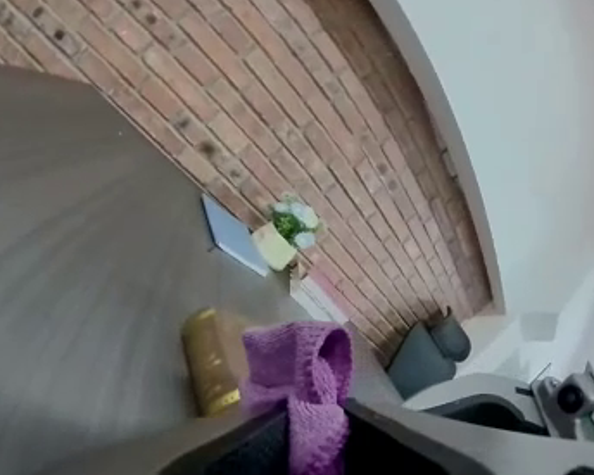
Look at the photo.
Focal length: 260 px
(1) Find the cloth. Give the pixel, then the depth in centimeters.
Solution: column 311, row 417, 8 cm
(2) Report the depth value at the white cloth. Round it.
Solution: There isn't a white cloth in this view.
